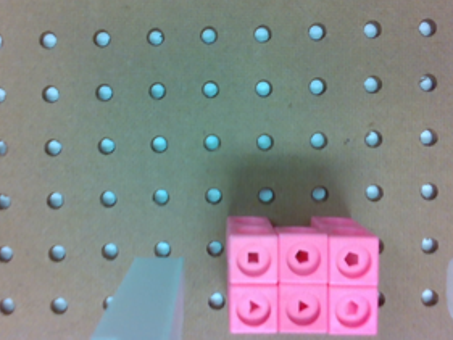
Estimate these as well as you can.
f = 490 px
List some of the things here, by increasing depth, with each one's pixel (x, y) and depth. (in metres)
1. pink plastic block: [252, 248]; 0.194 m
2. pink plastic block: [252, 308]; 0.197 m
3. pink plastic block: [353, 253]; 0.197 m
4. pink plastic block: [302, 308]; 0.198 m
5. pink plastic block: [303, 258]; 0.201 m
6. pink plastic block: [352, 310]; 0.201 m
7. pink plastic block: [323, 223]; 0.220 m

